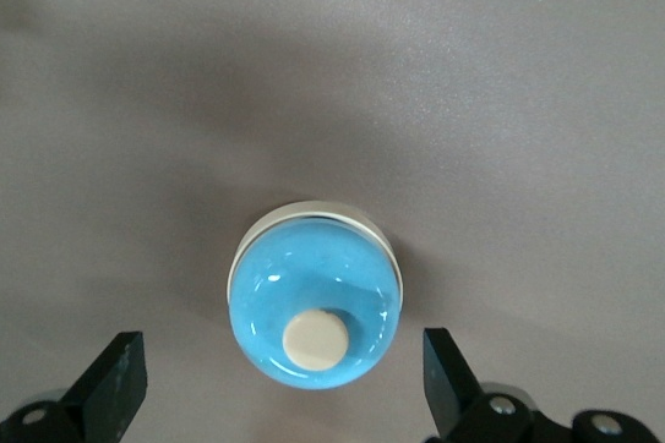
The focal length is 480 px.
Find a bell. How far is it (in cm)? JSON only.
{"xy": [315, 311], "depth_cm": 14.0}
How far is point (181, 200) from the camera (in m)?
0.173
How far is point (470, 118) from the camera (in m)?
0.167
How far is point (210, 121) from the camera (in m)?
0.167
